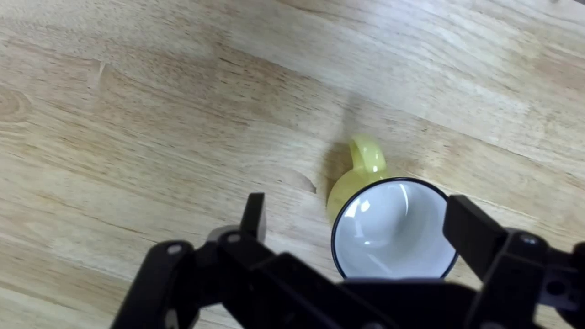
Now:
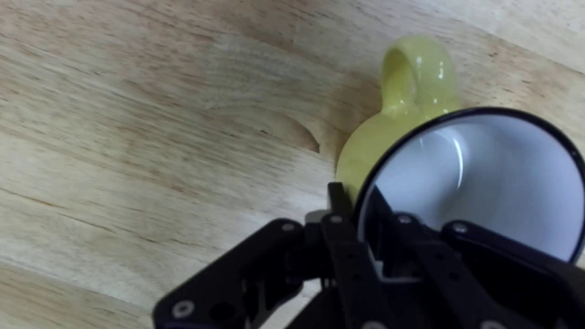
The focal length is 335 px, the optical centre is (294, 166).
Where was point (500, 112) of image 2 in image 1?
[407, 180]
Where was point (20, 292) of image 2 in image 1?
[109, 293]
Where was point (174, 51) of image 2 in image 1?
[222, 131]
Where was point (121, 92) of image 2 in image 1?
[187, 158]
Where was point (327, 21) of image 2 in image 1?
[319, 112]
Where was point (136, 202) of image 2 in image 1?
[194, 228]
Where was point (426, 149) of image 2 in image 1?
[382, 194]
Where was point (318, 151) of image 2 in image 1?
[315, 192]
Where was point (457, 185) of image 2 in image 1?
[405, 215]
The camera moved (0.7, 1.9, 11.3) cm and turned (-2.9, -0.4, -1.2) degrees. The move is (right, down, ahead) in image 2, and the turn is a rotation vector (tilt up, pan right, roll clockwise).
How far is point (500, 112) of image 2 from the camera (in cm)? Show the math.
Same point in image 1: (407, 180)
Lens distortion: small
Without the rotation = (407, 180) rotated by (2.9, 0.4, 1.2) degrees = (409, 165)
Parallax in x = 409 - 500 = -91 px
Pixels from centre = 409 - 294 = 115 px
Depth = (focal length * move right - pixels from centre * move ahead) / parallax = (335 * 0.7 - 115 * 11.3) / (-91) = (234.5 - 1299.5) / (-91) = -1065 / (-91) = 11.7 cm
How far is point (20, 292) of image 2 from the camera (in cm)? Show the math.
Same point in image 1: (109, 293)
Lens distortion: small
Without the rotation = (109, 293) rotated by (2.9, 0.4, 1.2) degrees = (113, 270)
Parallax in x = 113 - 20 = 93 px
Pixels from centre = 113 - 294 = -181 px
Depth = (focal length * move right - pixels from centre * move ahead) / parallax = (335 * 0.7 - (-181) * 11.3) / 93 = (234.5 - (-2045.3)) / 93 = 2279.8 / 93 = 24.5 cm
